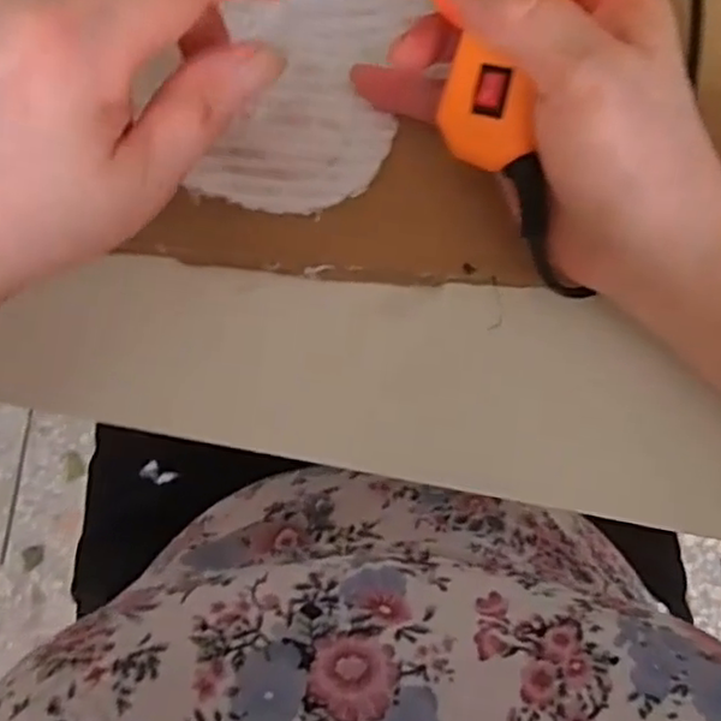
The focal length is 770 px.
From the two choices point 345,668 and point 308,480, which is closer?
point 345,668

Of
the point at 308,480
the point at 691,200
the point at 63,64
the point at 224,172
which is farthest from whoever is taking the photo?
the point at 308,480

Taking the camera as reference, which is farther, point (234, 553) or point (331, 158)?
point (234, 553)

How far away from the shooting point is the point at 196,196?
0.274 m

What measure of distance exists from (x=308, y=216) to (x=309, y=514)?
0.436 ft

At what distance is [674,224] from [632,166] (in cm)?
2.1

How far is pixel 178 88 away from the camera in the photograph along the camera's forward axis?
0.694ft

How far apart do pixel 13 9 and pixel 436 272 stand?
0.514 ft

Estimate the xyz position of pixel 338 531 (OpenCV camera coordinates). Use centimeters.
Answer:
(-0.9, 7.3, 33.3)

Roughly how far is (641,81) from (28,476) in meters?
1.086

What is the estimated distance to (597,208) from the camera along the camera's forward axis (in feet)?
0.710

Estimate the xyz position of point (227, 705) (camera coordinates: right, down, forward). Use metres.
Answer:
(-0.036, 0.094, 0.215)

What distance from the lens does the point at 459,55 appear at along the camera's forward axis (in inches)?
9.31

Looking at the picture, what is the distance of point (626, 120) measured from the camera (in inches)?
7.91

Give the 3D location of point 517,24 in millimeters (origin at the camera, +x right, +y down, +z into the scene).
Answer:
(43, -92, 205)

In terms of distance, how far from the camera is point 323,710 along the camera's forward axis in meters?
0.217

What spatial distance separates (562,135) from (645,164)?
0.024 metres

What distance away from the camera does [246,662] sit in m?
0.225

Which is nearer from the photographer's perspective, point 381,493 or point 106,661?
point 106,661

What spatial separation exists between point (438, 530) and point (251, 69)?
0.674ft

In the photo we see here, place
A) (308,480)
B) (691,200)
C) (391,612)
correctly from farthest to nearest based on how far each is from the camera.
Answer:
(308,480), (391,612), (691,200)

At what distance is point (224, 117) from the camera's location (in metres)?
0.220

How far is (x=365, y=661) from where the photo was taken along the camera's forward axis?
9.05 inches
